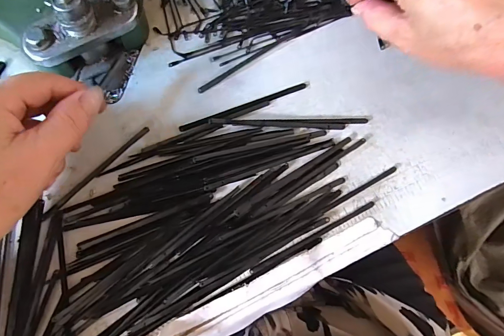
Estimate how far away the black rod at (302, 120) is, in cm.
24.8
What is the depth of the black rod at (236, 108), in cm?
25.1
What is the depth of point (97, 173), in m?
0.244
